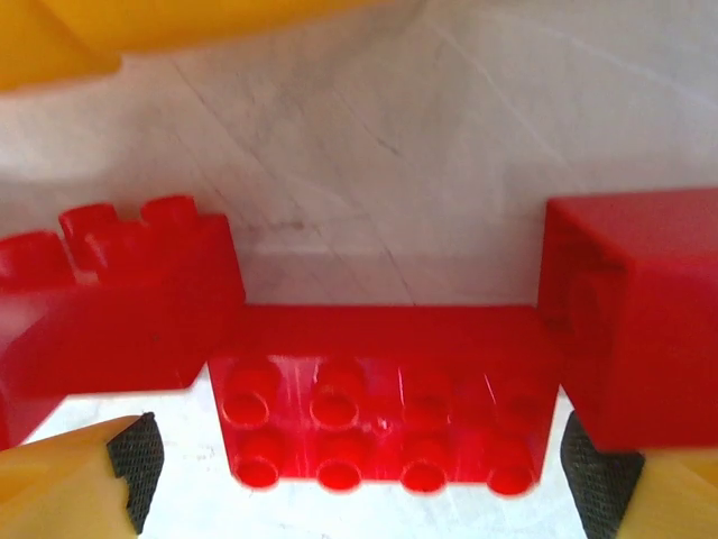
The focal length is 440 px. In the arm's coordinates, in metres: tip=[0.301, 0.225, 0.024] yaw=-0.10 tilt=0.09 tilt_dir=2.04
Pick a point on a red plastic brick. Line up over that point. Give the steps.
Red plastic brick: at (629, 292)
Spot straight below the gripper: (360, 437)
Error right in the picture ~ 0.036 m
Error up in the picture ~ 0.044 m
Picture right, in the arm's axes = (cos(yaw), sin(yaw)) = (cos(-0.10), sin(-0.10)) = (0.995, -0.100)
Picture up, in the arm's axes = (-sin(yaw), cos(yaw)) = (0.100, 0.995)
Move = error right * picture right + error up * picture up = 0.036 * (0.995, -0.100) + 0.044 * (0.100, 0.995) = (0.040, 0.040) m
Goal = tip + move = (0.301, 0.225) + (0.040, 0.040) = (0.341, 0.265) m
Distance to move = sqrt(0.040**2 + 0.040**2) = 0.057 m
Lined up before moving (within 0.02 m)? 0.057 >= 0.02, so no
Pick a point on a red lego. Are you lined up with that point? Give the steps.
Red lego: at (128, 314)
Spot straight below the gripper: (360, 437)
Error right in the picture ~ -0.033 m
Error up in the picture ~ 0.039 m
Picture right, in the arm's axes = (cos(yaw), sin(yaw)) = (cos(-0.10), sin(-0.10)) = (0.995, -0.100)
Picture up, in the arm's axes = (-sin(yaw), cos(yaw)) = (0.100, 0.995)
Move = error right * picture right + error up * picture up = -0.033 * (0.995, -0.100) + 0.039 * (0.100, 0.995) = (-0.029, 0.042) m
Goal = tip + move = (0.301, 0.225) + (-0.029, 0.042) = (0.272, 0.267) m
Distance to move = sqrt((-0.029)**2 + 0.042**2) = 0.051 m
Lined up (within 0.02 m)? 0.051 >= 0.02, so no
